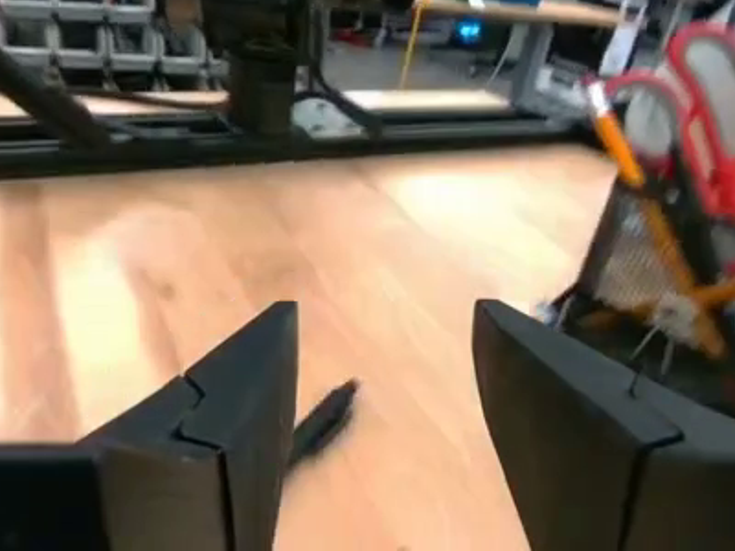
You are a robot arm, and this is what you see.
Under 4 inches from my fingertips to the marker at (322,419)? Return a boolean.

false

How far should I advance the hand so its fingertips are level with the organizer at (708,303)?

14.2 centimeters

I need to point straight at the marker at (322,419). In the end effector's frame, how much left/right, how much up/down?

left by 1.3 centimeters and down by 10.8 centimeters

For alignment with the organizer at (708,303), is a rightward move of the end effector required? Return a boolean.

true

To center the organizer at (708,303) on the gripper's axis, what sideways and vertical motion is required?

right by 16.3 centimeters and down by 7.2 centimeters

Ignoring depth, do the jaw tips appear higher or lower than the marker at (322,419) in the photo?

higher

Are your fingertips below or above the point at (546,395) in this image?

above

